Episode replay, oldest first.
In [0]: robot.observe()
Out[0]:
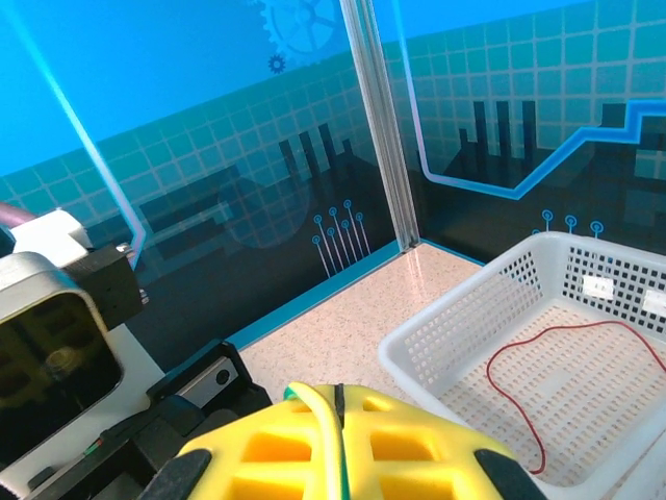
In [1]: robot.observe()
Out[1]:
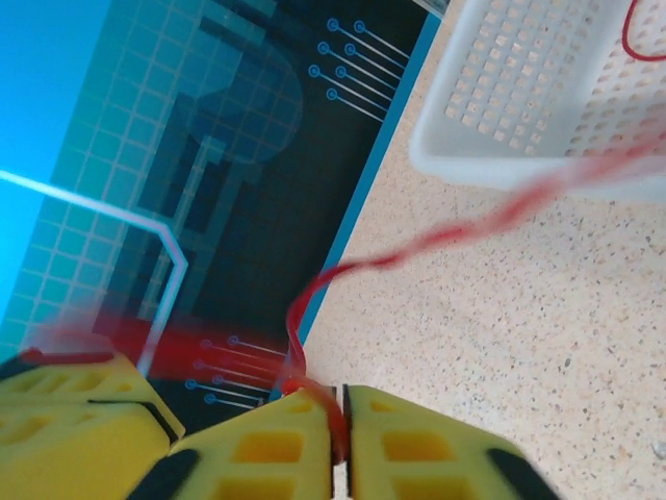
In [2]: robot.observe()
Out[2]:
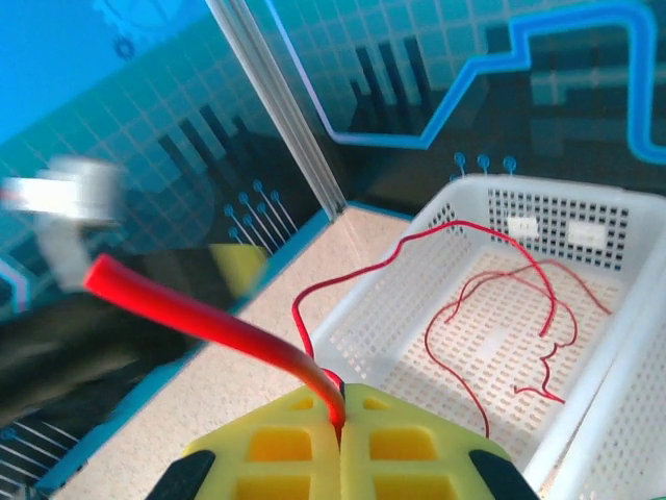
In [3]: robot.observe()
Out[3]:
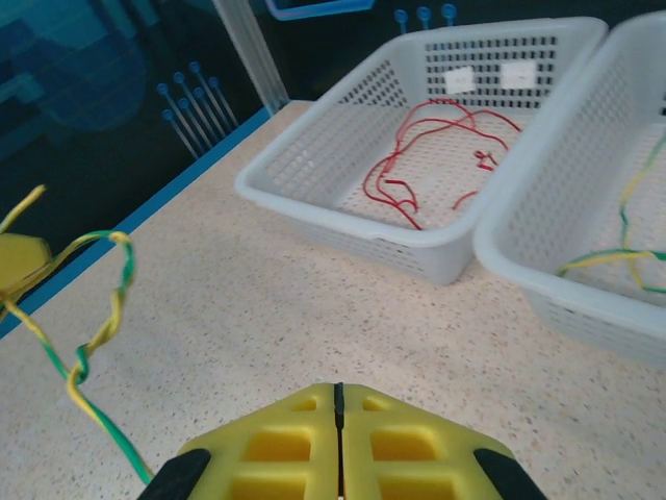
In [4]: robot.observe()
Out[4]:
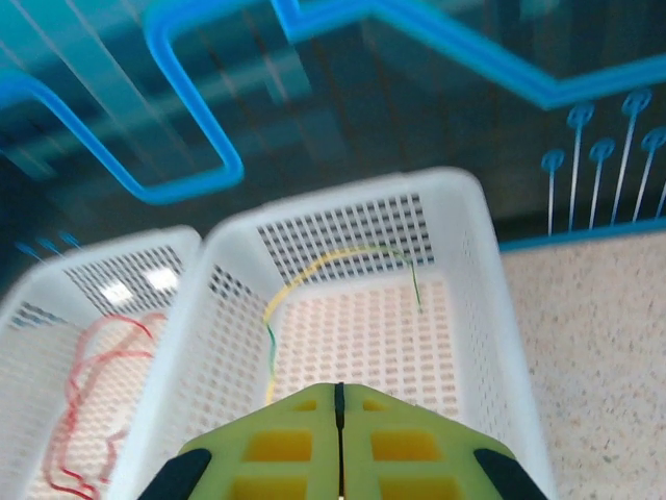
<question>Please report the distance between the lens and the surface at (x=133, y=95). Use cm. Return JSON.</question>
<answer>{"value_cm": 32.5}</answer>
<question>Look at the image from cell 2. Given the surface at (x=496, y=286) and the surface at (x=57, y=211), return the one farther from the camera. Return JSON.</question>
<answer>{"value": "surface at (x=496, y=286)"}</answer>
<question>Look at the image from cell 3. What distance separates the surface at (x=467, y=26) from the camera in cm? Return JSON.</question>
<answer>{"value_cm": 50.2}</answer>
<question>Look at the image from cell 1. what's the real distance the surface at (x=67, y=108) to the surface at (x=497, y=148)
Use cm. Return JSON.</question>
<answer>{"value_cm": 54.2}</answer>
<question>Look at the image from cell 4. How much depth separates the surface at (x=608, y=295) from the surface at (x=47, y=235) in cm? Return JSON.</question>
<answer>{"value_cm": 13.4}</answer>
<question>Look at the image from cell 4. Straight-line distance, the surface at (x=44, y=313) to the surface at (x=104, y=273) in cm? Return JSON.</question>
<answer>{"value_cm": 8.9}</answer>
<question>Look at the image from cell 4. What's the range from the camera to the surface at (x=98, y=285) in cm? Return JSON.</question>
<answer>{"value_cm": 50.2}</answer>
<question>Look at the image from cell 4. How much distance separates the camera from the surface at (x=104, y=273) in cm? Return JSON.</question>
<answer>{"value_cm": 48.7}</answer>
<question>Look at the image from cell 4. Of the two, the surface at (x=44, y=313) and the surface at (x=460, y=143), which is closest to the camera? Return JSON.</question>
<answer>{"value": "surface at (x=460, y=143)"}</answer>
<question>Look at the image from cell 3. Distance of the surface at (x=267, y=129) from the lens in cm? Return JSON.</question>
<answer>{"value_cm": 74.8}</answer>
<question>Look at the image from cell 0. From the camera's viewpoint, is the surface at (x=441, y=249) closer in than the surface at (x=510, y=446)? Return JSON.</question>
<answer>{"value": false}</answer>
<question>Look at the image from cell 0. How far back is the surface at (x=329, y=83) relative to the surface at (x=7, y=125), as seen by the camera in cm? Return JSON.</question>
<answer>{"value_cm": 20.8}</answer>
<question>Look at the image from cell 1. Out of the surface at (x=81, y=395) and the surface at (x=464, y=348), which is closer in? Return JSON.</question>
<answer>{"value": "surface at (x=81, y=395)"}</answer>
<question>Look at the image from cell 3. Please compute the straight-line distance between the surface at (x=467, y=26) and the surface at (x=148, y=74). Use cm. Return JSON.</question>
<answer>{"value_cm": 50.8}</answer>
